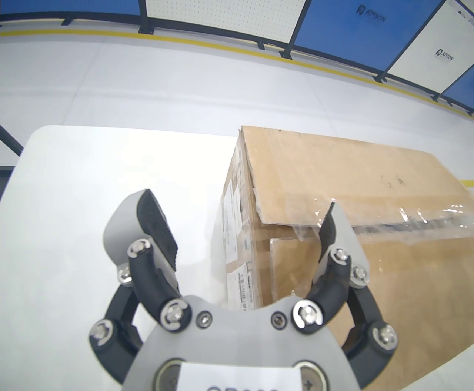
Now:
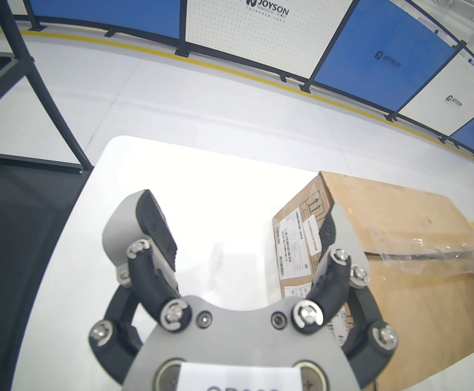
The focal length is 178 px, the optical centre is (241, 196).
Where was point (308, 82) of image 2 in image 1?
[288, 46]
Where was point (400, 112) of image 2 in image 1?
[389, 71]
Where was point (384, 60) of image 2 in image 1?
[367, 14]
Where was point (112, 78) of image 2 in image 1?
[72, 68]
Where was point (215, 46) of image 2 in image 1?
[181, 18]
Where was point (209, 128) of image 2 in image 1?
[183, 109]
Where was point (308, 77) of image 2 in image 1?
[287, 41]
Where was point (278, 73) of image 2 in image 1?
[255, 40]
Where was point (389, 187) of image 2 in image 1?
[348, 143]
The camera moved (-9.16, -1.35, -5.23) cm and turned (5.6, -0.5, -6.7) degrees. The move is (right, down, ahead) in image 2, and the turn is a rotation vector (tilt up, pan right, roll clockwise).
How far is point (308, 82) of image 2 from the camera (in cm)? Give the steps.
In image 1: (288, 46)
Lens distortion: too large to triangulate
Estimated depth ~ 212.9 cm
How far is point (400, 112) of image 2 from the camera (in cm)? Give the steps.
In image 1: (389, 71)
Lens distortion: too large to triangulate
Estimated depth ~ 247.7 cm
